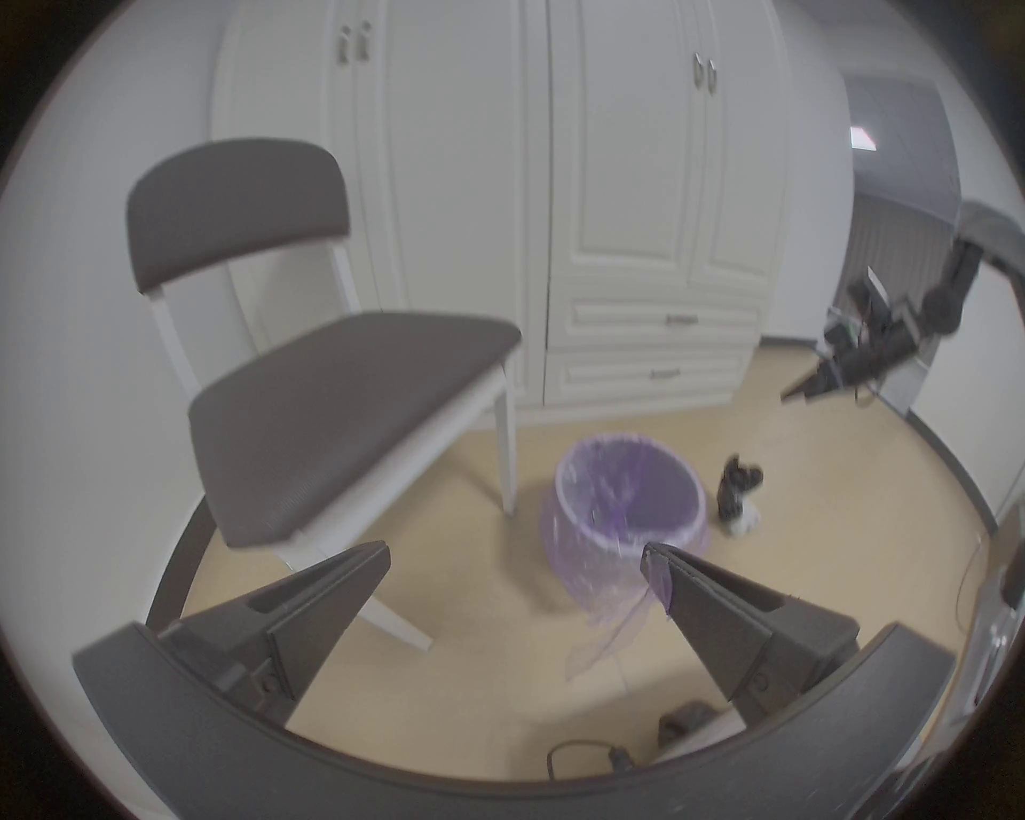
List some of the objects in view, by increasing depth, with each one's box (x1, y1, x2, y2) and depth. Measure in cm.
1. trash can with purple bag: [540, 433, 709, 617], 47.9 cm
2. black and white figurine: [717, 454, 764, 537], 49.1 cm

